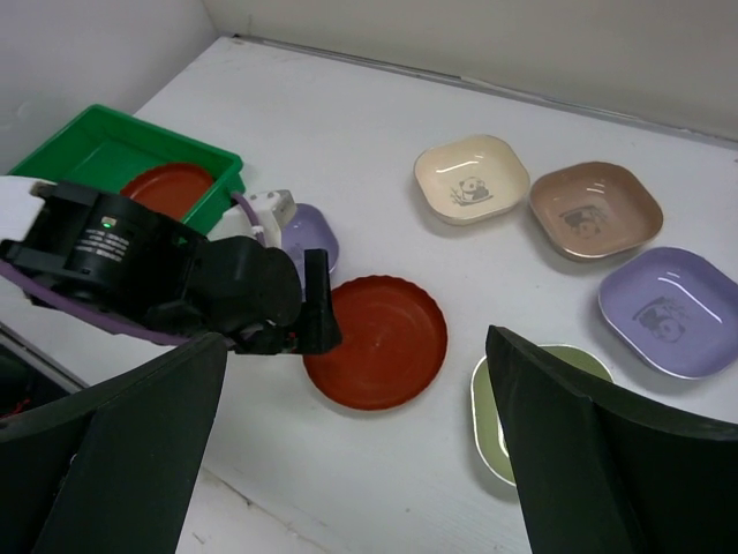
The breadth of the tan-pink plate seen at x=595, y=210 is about 13.9 centimetres.
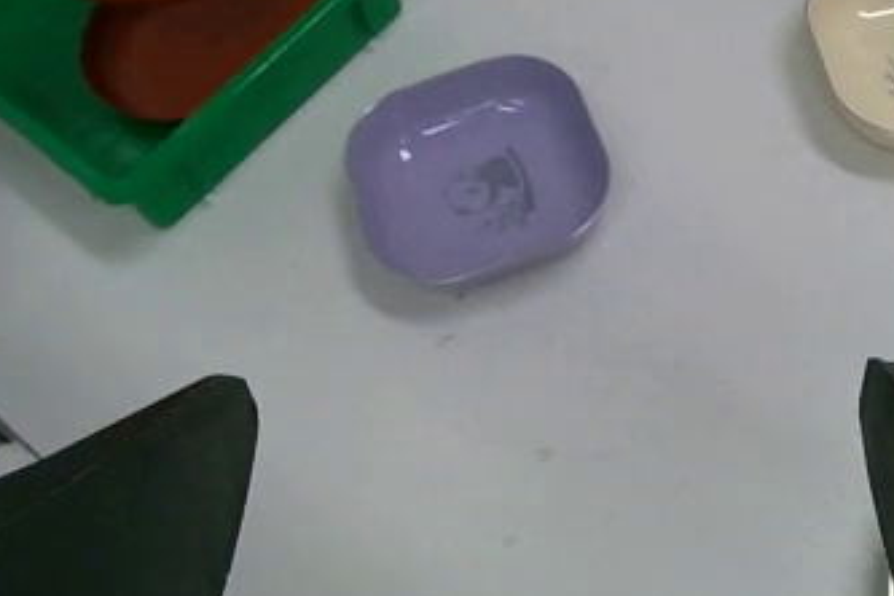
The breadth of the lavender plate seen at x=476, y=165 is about 14.4 centimetres.
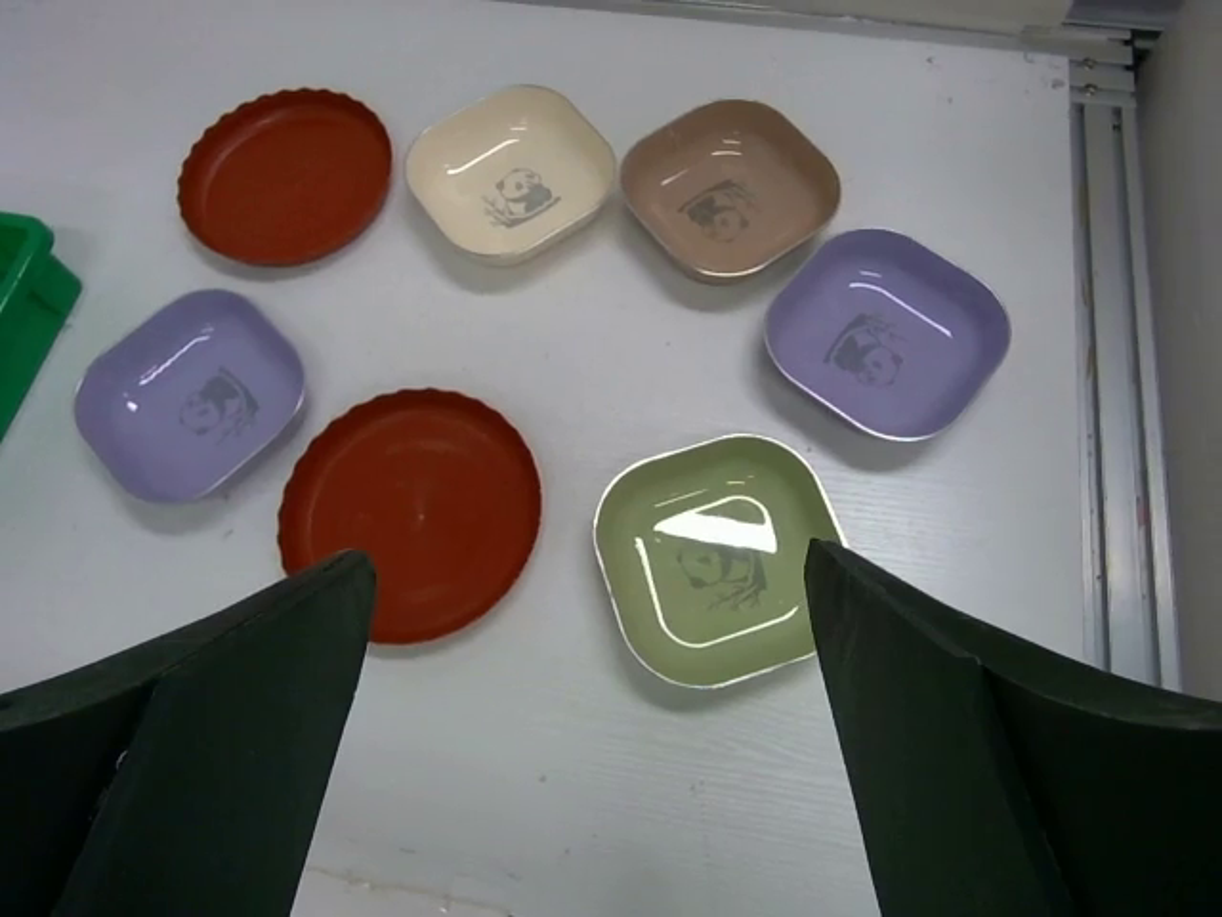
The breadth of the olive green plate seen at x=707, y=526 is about 14.8 centimetres.
